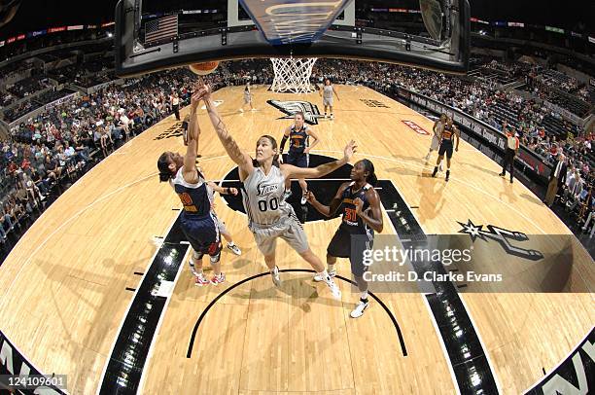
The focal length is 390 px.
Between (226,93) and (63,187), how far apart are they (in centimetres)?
1502

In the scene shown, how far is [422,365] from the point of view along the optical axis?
4.72 metres

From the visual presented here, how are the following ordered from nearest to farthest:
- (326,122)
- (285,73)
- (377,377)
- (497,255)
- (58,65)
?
(377,377)
(497,255)
(326,122)
(285,73)
(58,65)

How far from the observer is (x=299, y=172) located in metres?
4.43

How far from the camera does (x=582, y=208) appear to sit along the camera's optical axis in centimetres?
830

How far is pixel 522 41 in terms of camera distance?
30062 millimetres

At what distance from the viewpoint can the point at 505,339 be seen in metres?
5.12

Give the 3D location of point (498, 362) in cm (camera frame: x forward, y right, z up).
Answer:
(478, 245, -201)

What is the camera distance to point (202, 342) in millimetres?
5043

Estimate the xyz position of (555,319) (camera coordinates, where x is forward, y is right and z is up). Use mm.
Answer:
(5465, 3598, -1701)

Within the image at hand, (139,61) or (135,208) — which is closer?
(139,61)

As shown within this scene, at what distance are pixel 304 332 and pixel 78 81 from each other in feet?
85.1

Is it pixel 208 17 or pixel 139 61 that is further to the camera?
pixel 208 17

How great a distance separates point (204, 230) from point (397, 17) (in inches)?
1394

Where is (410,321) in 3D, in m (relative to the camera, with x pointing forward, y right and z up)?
(5.38, 1.56, -1.70)

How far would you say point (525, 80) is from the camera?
2566cm

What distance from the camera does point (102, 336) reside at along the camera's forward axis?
5.20 meters

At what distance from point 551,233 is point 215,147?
9671mm

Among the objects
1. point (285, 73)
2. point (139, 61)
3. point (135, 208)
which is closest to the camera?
point (139, 61)

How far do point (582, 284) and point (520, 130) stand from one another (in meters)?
10.7

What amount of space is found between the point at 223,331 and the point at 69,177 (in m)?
7.97

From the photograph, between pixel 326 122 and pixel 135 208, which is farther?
pixel 326 122

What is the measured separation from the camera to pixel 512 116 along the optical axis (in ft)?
62.7
